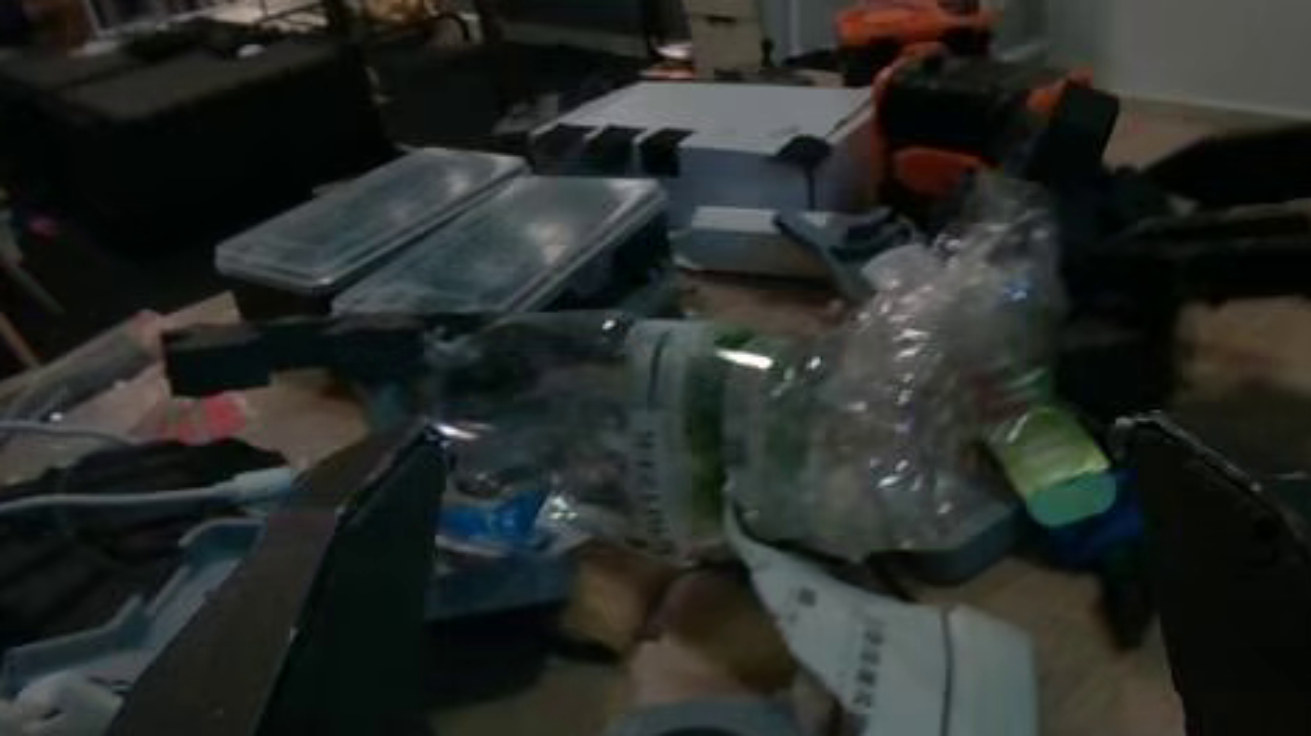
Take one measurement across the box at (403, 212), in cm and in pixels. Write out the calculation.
Real size ~ 15.9 cm
Opposite edges: (236, 294), (514, 159)
Size in the image = sqrt((514 - 236)**2 + (294 - 159)**2) = 309 px
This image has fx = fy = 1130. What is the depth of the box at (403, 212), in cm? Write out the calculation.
Distance = focal length * real size / size in the image = 1130 * 15.9 / 309 = 58.1 cm
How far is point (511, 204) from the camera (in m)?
0.556
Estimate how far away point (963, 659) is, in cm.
28.2
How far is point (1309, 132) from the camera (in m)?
0.371
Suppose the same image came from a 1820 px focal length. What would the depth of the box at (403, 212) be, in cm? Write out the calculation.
Distance = focal length * real size / size in the image = 1820 * 15.9 / 309 = 93.7 cm
